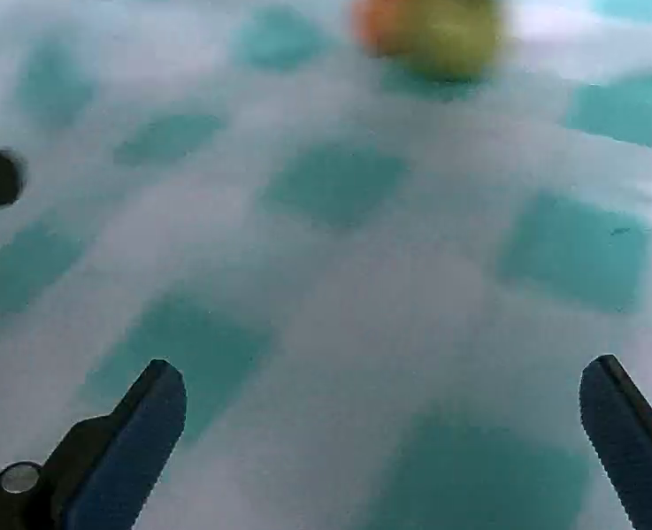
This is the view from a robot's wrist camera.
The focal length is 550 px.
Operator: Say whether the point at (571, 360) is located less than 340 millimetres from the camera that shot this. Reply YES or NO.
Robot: YES
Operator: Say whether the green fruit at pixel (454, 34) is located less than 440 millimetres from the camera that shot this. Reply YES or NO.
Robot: YES
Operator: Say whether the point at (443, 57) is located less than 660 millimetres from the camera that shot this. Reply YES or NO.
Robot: YES
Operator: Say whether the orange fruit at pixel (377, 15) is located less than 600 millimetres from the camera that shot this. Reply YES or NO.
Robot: YES
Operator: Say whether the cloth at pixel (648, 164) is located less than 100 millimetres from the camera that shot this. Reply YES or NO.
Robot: NO
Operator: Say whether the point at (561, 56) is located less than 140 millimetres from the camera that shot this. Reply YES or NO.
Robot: NO
